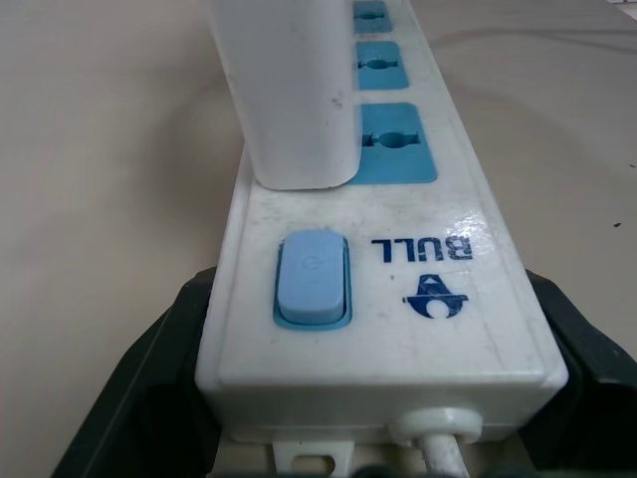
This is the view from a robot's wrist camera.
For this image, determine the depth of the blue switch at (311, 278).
About 6.6 centimetres
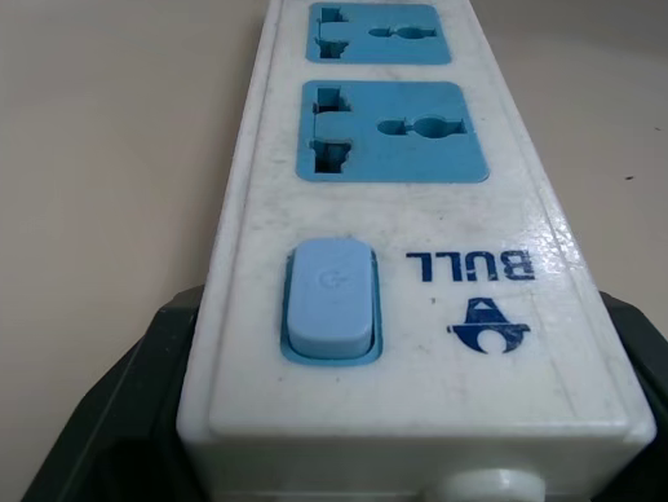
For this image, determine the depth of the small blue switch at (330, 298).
About 6.6 centimetres
